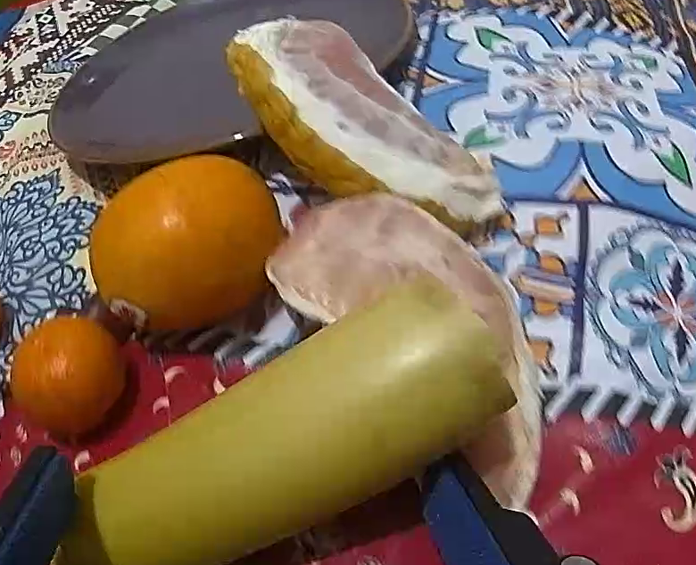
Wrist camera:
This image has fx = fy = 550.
What's the distance from my viewpoint to the point at 501,82 (centimeters)? Answer: Around 21.5 cm.
Looking at this photo, what's the depth of the pomelo wedge located at 366,120 (centimeters)? Answer: Around 17.1 cm.
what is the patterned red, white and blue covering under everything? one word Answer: tablecloth
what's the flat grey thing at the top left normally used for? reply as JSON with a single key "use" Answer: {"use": "serving or holding food"}
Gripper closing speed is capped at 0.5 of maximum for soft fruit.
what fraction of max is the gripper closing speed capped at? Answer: The closing speed is capped at 0.5 of maximum.
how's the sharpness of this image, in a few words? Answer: A bit soft and grainy
How far apart are the point at 136,65 and the spot located at 366,255 in real space, point to point (centimeters)? Answer: Around 22.2 cm.
